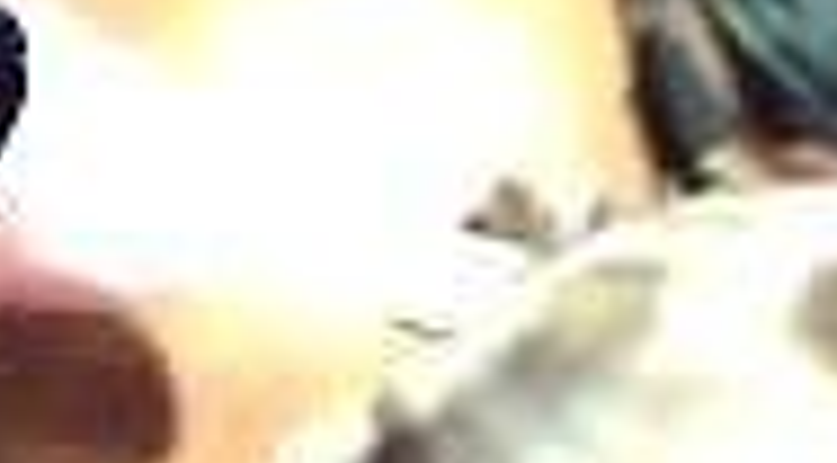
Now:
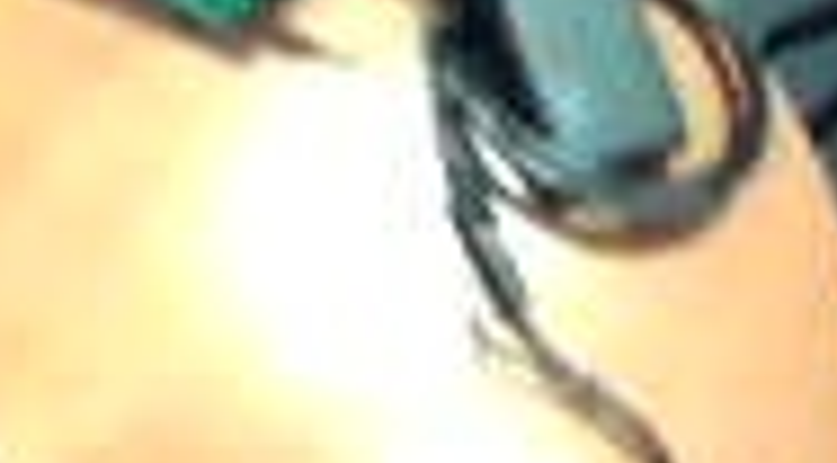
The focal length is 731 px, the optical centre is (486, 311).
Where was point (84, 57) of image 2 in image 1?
out of view
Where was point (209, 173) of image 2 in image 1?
out of view
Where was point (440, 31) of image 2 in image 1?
out of view
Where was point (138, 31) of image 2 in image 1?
out of view
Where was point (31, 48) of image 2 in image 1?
out of view
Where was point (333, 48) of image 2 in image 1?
out of view
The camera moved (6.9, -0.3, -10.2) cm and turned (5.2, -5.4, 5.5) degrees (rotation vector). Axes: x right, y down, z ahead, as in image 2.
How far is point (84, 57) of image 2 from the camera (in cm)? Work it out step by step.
Match in image 1: out of view, so can't triangulate
Depth by eye ≈ 26.7 cm
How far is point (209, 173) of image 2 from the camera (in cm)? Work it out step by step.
Match in image 1: out of view, so can't triangulate
Depth by eye ≈ 27.2 cm
